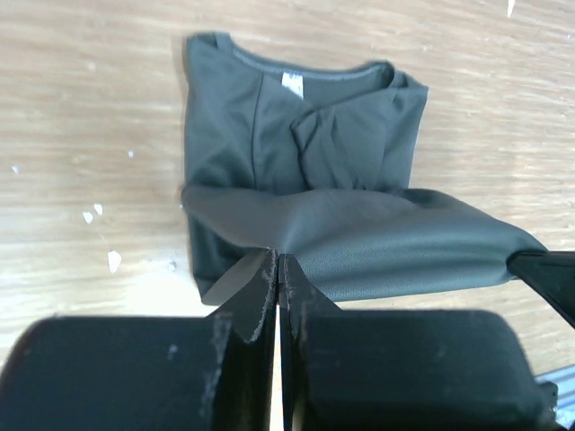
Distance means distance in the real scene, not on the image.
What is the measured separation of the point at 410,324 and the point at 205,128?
0.291 metres

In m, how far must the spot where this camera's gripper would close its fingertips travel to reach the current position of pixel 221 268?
0.171

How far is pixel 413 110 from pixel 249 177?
7.70 inches

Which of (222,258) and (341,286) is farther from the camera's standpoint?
(222,258)

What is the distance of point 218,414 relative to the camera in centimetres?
3.3

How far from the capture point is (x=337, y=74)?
35.1 centimetres

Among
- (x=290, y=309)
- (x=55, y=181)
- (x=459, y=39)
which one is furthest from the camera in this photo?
(x=459, y=39)

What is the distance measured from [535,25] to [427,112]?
0.695 feet

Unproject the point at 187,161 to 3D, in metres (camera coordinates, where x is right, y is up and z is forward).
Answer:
(-0.087, 0.048, 0.303)

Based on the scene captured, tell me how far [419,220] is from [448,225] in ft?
0.065

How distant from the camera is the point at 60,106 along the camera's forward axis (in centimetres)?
26.6

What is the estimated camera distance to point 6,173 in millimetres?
257

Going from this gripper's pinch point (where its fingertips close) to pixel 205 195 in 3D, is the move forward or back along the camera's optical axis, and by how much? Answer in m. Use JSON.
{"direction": "forward", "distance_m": 0.134}

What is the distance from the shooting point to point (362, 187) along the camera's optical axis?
36.0 cm

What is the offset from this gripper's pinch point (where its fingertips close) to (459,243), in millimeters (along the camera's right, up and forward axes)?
(105, 3, 60)

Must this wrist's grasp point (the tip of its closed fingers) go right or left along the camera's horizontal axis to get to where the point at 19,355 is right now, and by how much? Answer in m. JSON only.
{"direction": "left", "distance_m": 0.021}

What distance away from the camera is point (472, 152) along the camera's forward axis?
0.430 metres

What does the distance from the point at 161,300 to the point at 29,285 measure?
99mm

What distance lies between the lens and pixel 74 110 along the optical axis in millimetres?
270

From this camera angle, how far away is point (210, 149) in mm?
303

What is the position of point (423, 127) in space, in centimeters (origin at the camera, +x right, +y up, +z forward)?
(15.4, 10.2, 39.9)

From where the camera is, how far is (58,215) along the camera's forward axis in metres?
0.273

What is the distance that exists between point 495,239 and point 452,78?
263 millimetres

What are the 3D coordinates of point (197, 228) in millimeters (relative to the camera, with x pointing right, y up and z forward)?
(-79, -10, 306)

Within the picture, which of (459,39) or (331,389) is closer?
(331,389)

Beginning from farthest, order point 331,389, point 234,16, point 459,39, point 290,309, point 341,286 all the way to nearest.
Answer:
point 459,39 > point 234,16 > point 341,286 > point 290,309 > point 331,389

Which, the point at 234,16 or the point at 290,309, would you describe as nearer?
the point at 290,309
